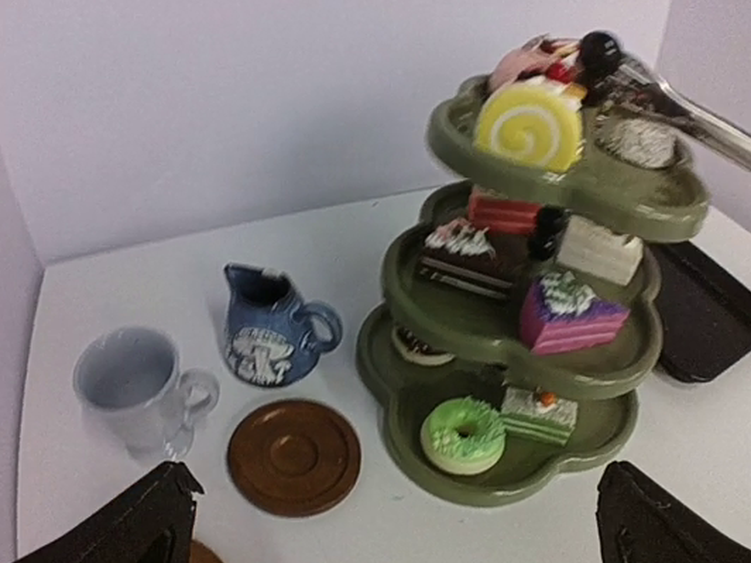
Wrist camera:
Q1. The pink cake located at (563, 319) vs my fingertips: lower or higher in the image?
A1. higher

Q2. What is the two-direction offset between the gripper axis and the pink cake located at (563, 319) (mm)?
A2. right by 104 mm, down by 76 mm

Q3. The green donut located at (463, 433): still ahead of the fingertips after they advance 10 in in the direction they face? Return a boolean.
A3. false

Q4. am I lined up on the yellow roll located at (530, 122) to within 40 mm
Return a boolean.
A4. false

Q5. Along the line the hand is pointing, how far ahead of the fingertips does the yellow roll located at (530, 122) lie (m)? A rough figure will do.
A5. around 0.19 m

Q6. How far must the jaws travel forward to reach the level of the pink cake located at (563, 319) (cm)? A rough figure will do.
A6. around 18 cm

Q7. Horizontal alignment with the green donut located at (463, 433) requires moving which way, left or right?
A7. right

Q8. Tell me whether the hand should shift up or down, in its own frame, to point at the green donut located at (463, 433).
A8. down

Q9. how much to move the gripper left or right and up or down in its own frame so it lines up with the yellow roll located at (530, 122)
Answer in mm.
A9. right by 69 mm, up by 45 mm

